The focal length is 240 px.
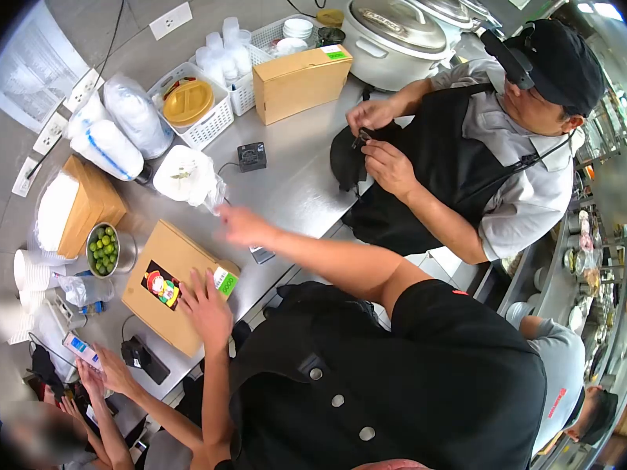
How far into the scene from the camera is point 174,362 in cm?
55.7

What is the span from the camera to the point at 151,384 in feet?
1.709

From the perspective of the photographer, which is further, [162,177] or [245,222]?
[162,177]

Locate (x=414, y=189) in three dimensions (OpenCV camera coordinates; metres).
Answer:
(0.220, -0.101, 0.485)

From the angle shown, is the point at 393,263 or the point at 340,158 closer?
the point at 393,263

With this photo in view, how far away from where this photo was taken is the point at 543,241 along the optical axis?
1.240m

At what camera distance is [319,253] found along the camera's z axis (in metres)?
0.408

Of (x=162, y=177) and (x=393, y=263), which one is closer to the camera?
(x=393, y=263)

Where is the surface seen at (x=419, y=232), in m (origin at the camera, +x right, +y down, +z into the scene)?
(0.370, -0.010, 0.789)

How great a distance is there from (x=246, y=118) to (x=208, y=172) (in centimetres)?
25.0

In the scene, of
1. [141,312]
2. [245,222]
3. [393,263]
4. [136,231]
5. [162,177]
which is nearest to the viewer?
[393,263]

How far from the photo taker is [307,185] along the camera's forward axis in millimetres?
692

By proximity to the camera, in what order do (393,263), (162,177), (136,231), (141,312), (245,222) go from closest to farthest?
(393,263), (245,222), (141,312), (162,177), (136,231)

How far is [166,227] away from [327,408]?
551 mm

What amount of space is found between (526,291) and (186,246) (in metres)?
1.971

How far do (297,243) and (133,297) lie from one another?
48.9 cm

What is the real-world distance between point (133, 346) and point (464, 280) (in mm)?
2100

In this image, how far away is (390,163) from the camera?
0.454 metres

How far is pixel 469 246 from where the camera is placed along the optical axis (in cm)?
47.1

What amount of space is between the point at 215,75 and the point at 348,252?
673 mm

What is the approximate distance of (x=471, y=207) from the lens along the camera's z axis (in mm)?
468

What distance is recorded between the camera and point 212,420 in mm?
337

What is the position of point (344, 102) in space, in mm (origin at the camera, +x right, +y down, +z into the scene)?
(106, -466, 753)
